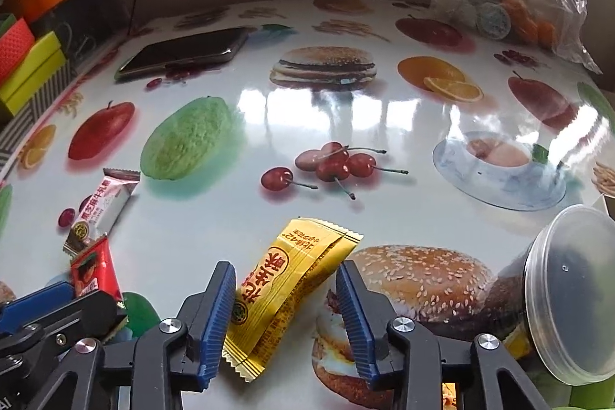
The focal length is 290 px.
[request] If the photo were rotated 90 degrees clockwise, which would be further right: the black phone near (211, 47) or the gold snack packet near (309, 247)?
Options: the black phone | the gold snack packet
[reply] the black phone
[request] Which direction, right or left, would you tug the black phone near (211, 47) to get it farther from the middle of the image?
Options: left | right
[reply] left
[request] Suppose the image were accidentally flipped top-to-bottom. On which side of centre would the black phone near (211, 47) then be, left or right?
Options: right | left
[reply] left
